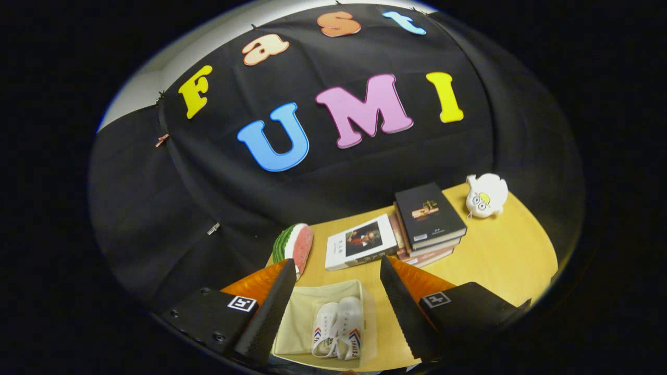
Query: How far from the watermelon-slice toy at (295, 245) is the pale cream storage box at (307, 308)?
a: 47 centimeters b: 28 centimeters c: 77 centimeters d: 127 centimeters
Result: b
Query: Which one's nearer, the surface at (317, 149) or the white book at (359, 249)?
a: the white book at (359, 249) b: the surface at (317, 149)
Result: a
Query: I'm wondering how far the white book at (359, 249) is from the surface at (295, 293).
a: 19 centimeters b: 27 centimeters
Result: b
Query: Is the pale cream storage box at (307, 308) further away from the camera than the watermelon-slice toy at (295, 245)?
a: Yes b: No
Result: b
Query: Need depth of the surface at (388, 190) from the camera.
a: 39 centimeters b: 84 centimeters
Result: b
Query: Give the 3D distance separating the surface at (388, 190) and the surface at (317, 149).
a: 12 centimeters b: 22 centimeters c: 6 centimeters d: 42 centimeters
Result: d
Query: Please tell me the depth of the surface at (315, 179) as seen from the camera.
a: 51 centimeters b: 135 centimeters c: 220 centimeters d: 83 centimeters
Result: d
